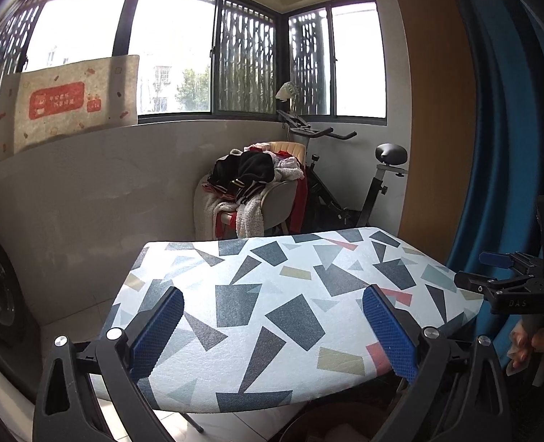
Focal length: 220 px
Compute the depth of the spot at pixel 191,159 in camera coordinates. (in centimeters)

131.6

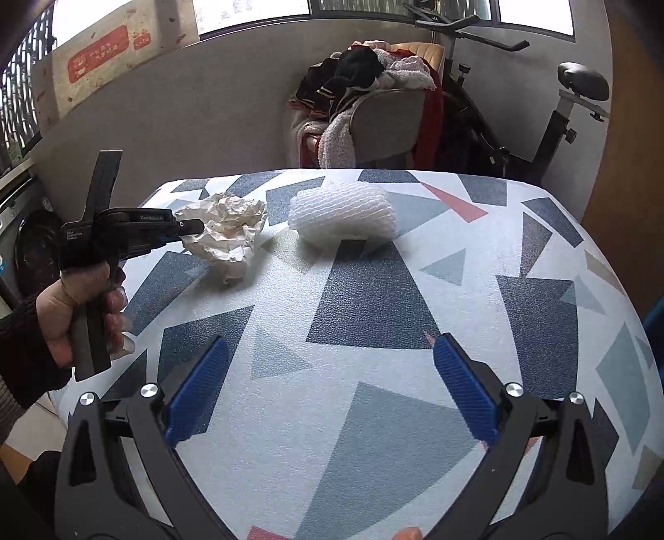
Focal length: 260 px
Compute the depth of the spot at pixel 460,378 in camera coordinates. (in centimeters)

8.5

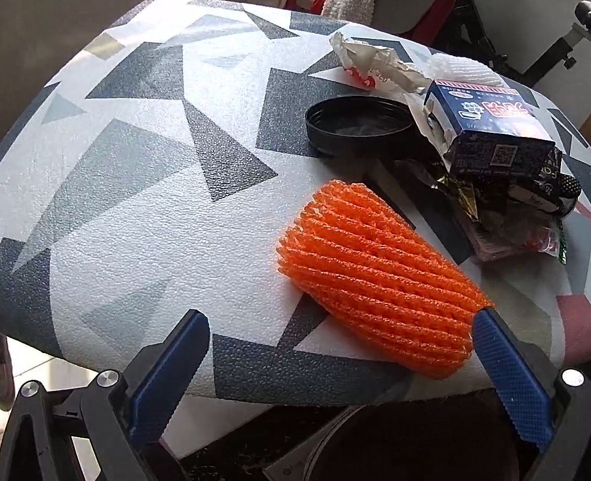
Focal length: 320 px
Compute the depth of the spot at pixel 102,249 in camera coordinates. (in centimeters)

18.4

